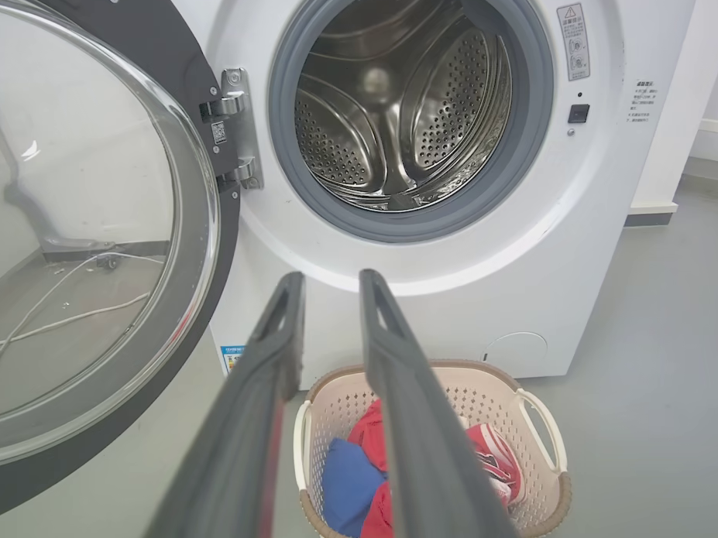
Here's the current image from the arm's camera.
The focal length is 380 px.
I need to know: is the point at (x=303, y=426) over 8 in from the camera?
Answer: yes
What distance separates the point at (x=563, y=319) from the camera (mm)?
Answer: 622 mm
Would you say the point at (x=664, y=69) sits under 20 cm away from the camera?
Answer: no
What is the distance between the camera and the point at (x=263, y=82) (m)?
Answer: 0.43 m
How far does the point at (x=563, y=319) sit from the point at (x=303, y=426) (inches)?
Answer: 17 in
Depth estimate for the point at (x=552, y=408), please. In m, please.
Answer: 0.68 m
